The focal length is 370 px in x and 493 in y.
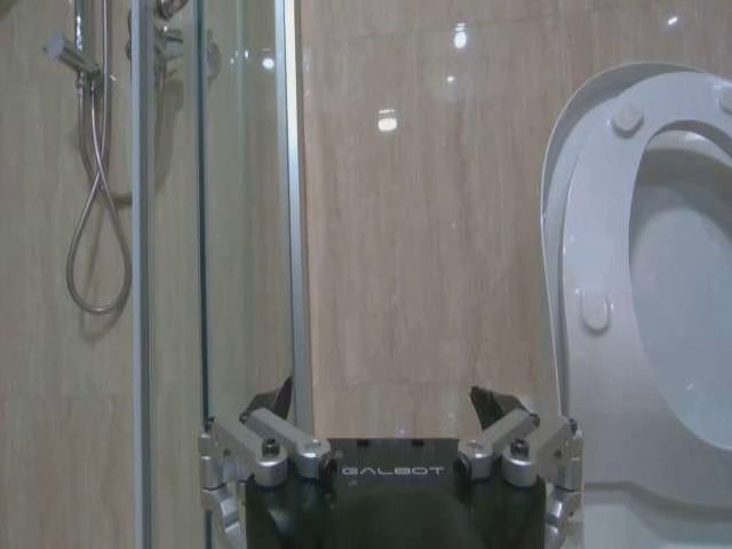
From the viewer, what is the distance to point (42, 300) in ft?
2.72

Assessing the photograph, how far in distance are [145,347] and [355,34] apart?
0.71 meters

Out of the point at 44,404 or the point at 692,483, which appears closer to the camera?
the point at 692,483

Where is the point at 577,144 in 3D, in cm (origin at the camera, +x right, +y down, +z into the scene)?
(29.7, -14.5, 52.8)

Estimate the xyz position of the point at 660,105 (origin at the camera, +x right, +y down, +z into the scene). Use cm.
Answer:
(38.9, -17.4, 49.0)

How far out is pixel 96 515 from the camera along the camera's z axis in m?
0.77

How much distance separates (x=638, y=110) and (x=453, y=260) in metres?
0.38

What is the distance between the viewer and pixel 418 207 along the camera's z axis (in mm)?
813

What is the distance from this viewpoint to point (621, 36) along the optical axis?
79.9cm

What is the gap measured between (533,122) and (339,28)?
1.523 feet

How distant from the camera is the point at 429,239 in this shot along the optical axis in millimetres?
805

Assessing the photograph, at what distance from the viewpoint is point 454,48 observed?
0.83m

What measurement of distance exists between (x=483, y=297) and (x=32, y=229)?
3.336 feet

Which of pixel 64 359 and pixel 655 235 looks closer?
pixel 655 235

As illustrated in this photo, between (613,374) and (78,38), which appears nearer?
(613,374)

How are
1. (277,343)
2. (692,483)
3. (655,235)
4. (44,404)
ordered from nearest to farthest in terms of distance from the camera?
(692,483)
(655,235)
(277,343)
(44,404)

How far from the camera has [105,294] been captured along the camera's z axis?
818 millimetres

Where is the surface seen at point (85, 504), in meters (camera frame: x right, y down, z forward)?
(-0.593, 0.353, 0.776)

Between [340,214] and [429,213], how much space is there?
7.67 inches

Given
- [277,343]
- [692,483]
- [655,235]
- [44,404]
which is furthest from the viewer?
[44,404]

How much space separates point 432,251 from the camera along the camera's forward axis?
2.632ft

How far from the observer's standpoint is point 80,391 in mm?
802

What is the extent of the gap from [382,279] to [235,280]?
1.195 ft
